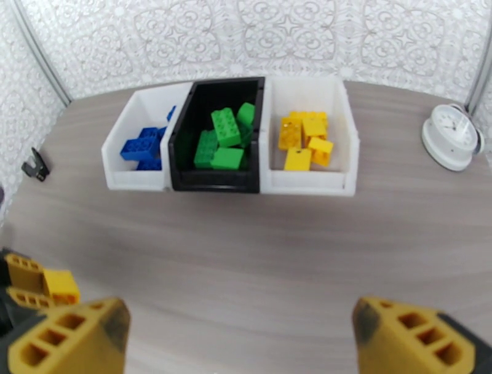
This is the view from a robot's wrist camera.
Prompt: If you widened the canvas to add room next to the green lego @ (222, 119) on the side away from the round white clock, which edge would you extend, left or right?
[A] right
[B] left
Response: B

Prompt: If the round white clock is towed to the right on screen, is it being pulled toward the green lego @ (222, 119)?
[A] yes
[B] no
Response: B

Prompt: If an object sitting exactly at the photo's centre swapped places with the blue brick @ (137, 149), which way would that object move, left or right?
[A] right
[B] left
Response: B

